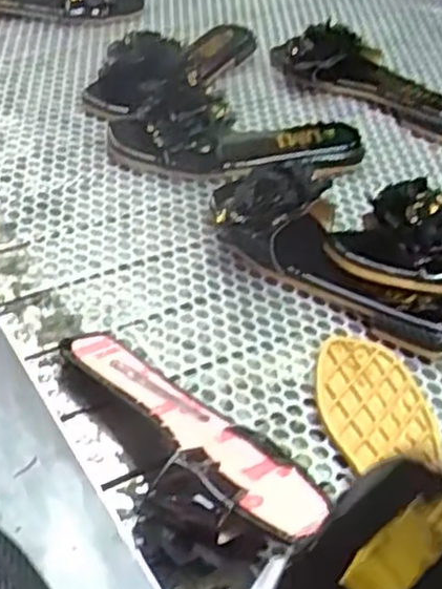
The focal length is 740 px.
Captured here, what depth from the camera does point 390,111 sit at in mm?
900

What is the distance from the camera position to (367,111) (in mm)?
906

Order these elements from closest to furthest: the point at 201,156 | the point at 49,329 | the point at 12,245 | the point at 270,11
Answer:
1. the point at 49,329
2. the point at 12,245
3. the point at 201,156
4. the point at 270,11

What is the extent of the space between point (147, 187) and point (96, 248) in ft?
0.342

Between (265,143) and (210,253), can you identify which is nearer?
(210,253)

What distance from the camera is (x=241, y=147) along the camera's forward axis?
0.792m

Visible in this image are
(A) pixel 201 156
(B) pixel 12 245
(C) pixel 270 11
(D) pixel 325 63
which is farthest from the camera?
(C) pixel 270 11

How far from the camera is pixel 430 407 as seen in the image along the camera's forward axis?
57.8 centimetres

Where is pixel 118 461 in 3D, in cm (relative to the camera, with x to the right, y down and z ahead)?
(-7.1, 11.6, 50.5)

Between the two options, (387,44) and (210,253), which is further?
(387,44)

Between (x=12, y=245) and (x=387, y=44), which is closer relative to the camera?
(x=12, y=245)

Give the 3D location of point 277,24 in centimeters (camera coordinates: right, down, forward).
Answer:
(7.1, -34.9, 105.2)

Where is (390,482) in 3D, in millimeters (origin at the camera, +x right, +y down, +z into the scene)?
(69, 77, 305)

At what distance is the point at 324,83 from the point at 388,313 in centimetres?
38.3

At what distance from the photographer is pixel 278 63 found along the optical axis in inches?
36.28

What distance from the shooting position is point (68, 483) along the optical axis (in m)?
0.453

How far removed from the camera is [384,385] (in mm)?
583

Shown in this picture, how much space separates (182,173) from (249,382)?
26.7 centimetres

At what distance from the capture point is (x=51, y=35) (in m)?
0.969

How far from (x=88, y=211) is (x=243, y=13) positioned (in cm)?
48.5

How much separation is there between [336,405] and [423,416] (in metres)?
0.068

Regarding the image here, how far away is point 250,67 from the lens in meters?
0.955

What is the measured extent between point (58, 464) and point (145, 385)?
96 mm
